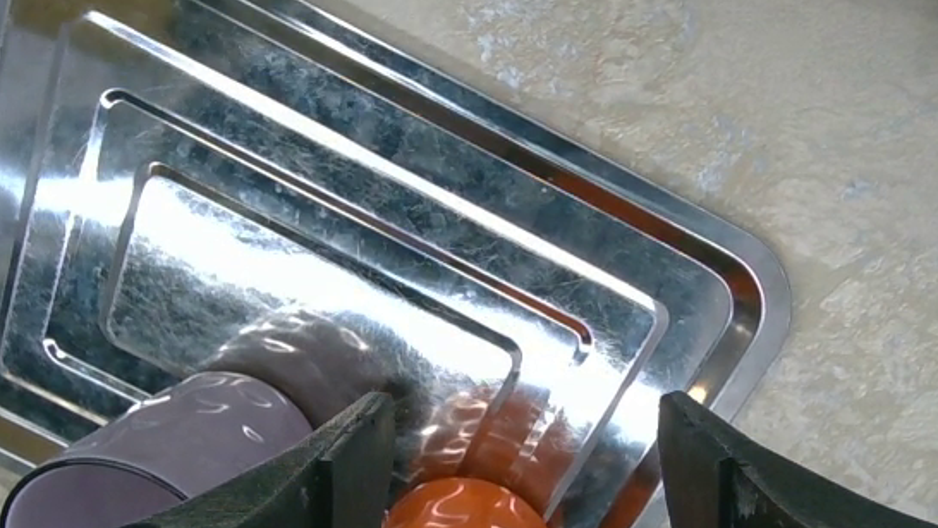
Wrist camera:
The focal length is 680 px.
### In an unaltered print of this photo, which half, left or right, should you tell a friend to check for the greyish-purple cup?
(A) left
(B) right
(A) left

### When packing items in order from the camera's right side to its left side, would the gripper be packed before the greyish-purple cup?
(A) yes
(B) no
(A) yes

